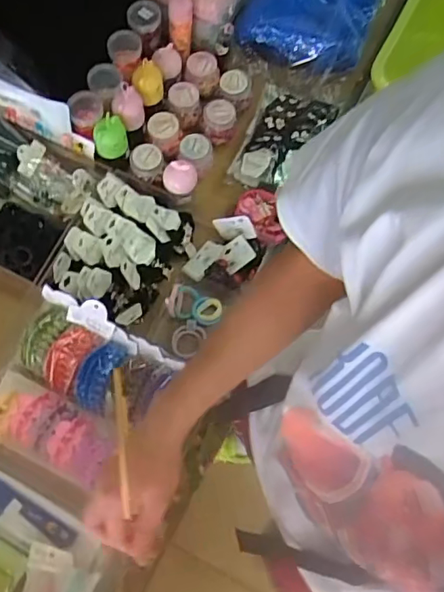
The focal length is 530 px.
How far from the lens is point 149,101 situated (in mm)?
877

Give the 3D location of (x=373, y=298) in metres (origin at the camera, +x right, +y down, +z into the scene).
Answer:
(0.092, 0.001, 0.331)

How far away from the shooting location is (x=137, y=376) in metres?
0.75

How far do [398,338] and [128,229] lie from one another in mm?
578

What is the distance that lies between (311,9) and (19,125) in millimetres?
566

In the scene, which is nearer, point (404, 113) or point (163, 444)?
point (404, 113)

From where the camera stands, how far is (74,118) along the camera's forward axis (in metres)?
0.85

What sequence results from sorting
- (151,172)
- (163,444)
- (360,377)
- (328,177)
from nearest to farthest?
(360,377), (328,177), (163,444), (151,172)

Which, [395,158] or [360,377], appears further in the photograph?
[360,377]

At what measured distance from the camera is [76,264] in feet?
2.60

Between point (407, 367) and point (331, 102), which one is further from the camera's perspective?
point (331, 102)

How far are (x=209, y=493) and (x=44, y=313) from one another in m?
0.84

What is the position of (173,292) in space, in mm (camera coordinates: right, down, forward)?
(-76, -5, 811)

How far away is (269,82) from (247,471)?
0.96 meters

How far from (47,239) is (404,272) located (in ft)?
1.92

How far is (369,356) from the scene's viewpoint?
0.34 metres

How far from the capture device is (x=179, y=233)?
83.8 cm

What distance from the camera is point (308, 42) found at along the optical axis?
0.94 meters

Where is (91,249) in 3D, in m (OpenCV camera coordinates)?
(-0.200, -0.071, 0.786)

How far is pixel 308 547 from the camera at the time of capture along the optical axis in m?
0.59

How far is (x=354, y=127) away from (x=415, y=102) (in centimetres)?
7.6

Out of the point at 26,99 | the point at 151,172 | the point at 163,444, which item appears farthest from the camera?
the point at 151,172

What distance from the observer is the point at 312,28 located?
95.2cm
